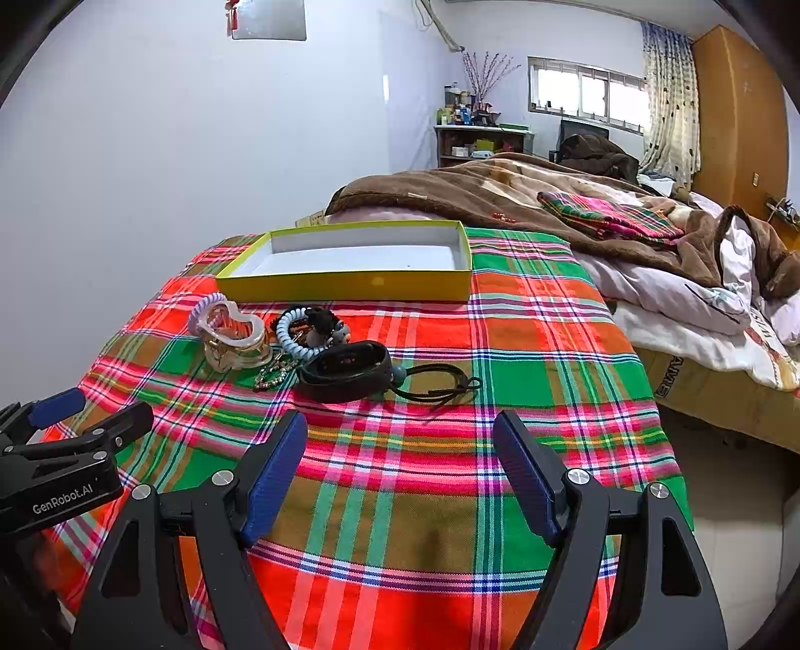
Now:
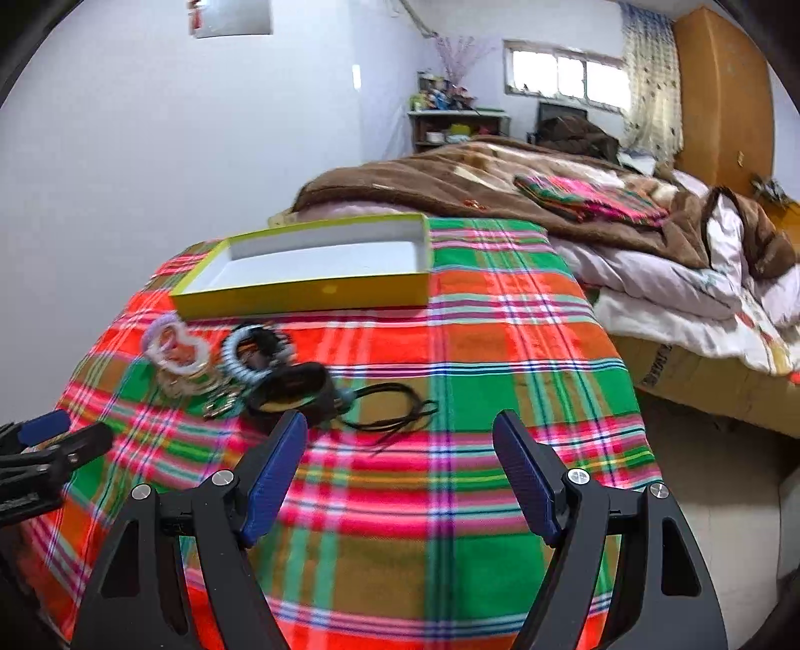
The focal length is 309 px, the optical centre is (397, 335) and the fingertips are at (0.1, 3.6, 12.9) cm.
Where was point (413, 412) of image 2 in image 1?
[461, 385]
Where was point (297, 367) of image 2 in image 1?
[353, 345]
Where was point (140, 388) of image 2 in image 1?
[181, 363]
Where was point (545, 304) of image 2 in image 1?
[570, 306]
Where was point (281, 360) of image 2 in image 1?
[336, 338]
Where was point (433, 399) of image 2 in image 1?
[477, 377]
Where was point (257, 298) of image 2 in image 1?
[307, 285]
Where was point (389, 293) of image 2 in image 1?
[432, 288]
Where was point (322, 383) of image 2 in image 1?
[379, 359]
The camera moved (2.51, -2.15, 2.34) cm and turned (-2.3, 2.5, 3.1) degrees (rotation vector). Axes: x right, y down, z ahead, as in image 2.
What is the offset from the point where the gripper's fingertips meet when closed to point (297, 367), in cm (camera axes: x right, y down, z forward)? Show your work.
In image 1: (353, 345)
Lens distortion: too large to triangulate
Depth by eye ≈ 19.7 cm
Right of the camera ≈ -6.6 cm
Down from the camera ≈ 2.1 cm
Offset = (right, down, depth) − fingertips = (-6.6, 2.1, 19.7) − (0.1, 3.6, 12.9) = (-6.7, -1.5, 6.8) cm
Between the fingers? no
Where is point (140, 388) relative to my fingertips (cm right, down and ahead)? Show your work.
In image 1: (181, 363)
Lens distortion: too large to triangulate
Depth by eye ≈ 20.9 cm
Right of the camera ≈ -23.9 cm
Down from the camera ≈ 4.9 cm
Offset = (right, down, depth) − fingertips = (-23.9, 4.9, 20.9) − (0.1, 3.6, 12.9) = (-24.0, 1.3, 8.0) cm
Between the fingers? no
